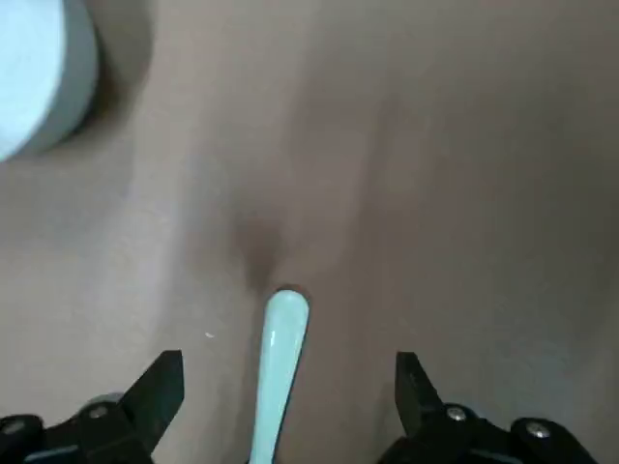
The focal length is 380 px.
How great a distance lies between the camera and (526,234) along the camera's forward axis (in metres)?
0.20

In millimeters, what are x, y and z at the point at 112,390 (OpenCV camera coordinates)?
(-114, 87, 213)

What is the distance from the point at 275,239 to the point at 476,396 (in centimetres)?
14.6

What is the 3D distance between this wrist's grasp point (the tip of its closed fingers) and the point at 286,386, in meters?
0.06

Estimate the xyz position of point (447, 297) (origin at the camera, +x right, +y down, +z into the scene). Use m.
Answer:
(0.074, 0.033, 0.204)

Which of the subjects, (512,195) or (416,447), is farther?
(512,195)

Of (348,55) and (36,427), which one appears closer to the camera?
(36,427)

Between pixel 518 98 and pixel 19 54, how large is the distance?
21.9 centimetres

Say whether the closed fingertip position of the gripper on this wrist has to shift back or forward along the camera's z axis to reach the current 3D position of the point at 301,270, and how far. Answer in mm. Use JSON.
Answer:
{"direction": "forward", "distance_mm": 46}

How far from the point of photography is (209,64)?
0.603ft

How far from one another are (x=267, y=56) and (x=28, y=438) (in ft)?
0.57

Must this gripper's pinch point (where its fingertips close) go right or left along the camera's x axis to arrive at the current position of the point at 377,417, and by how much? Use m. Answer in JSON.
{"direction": "right", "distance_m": 0.047}

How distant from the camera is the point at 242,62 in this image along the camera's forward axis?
0.603 feet

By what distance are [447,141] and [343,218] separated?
0.07 metres

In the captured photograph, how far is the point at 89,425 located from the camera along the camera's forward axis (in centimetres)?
9.2

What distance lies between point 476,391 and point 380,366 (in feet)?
0.19

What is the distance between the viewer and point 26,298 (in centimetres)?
20.4

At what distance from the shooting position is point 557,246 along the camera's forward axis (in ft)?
0.65

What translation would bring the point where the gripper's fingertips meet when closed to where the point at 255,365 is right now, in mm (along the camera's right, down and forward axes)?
(-23, 22, 55)

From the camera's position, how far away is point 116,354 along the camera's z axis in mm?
209

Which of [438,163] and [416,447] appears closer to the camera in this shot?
[416,447]

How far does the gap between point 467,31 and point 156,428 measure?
8.42 inches

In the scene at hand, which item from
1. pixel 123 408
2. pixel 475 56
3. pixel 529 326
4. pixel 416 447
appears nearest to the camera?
pixel 416 447

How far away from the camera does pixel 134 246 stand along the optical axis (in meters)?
0.20

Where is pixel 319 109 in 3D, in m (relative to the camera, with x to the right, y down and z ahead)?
(0.004, -0.064, 0.188)

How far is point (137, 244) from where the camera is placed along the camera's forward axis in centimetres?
19.9

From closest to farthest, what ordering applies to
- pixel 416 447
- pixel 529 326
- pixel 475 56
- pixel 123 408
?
1. pixel 416 447
2. pixel 123 408
3. pixel 475 56
4. pixel 529 326
